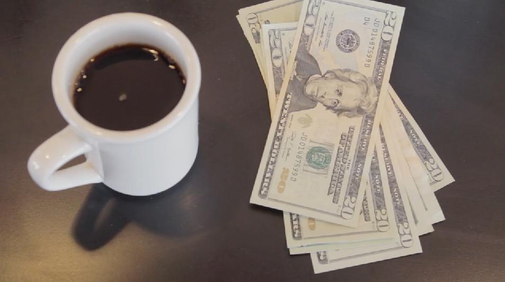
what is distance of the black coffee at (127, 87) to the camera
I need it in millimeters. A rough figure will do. Approximately 417 millimetres.
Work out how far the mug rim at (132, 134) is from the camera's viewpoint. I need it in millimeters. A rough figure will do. Approximately 371 millimetres.
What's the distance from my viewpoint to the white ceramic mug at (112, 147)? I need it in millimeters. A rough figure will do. Approximately 377 millimetres.
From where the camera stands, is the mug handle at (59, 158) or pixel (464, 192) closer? The mug handle at (59, 158).
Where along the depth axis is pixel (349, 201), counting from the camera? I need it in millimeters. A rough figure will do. Approximately 475 millimetres.
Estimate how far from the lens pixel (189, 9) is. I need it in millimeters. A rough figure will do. Approximately 538 millimetres.
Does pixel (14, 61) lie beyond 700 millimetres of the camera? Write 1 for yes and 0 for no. 0
